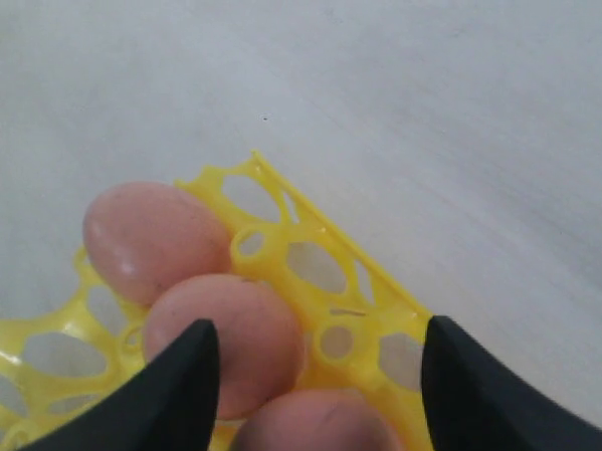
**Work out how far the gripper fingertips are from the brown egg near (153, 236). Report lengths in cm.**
7.4 centimetres

